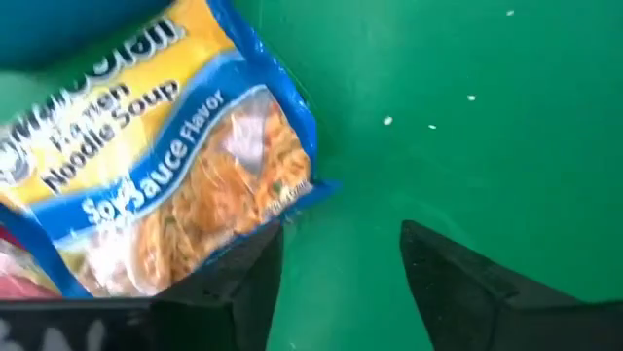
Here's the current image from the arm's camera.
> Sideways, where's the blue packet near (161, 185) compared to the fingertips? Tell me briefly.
For the blue packet near (161, 185): 7.5 centimetres left.
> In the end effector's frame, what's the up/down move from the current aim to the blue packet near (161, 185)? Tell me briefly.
You need 0.7 centimetres up.
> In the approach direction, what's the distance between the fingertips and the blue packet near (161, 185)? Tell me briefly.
2.7 centimetres forward.
